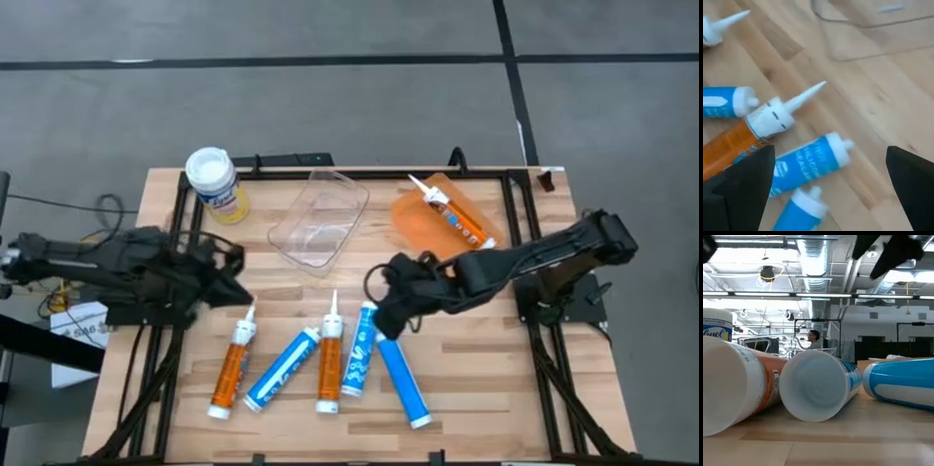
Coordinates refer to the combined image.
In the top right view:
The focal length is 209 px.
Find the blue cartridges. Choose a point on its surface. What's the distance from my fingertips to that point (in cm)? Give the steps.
Where the fingertips would meet: pixel (831, 152), depth: about 10.9 cm
Blue cartridges: pixel (807, 160), depth: about 26.3 cm
Forward = object depth - fingertip depth = 26.3 - 10.9 = 15.4 cm
Right of the fingertips: about -1.5 cm
Down from the fingertips: about 3.6 cm
Straight-line distance = sqrt(forward^2 + right^2 + down^2) = sqrt(15.4^2 + (-1.5)^2 + 3.6^2) = 15.9 cm
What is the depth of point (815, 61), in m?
0.35
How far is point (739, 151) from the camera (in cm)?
28.4
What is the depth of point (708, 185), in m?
0.06
